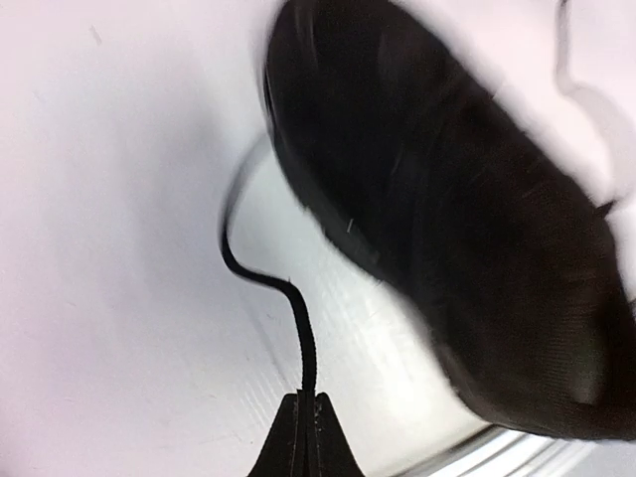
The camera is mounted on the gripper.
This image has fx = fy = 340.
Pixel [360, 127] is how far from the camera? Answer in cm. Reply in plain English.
Around 12.1 cm.
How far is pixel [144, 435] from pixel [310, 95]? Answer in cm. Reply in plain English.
21.7 cm
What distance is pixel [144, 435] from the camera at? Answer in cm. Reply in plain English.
Around 17.1 cm.
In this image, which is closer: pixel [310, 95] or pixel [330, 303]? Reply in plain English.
Closer: pixel [310, 95]
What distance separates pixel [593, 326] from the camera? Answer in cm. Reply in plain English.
8.0 cm or so.
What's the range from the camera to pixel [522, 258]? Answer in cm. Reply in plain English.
Maybe 9.6 cm.
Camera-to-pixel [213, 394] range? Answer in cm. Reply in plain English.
Somewhere near 17.5 cm.
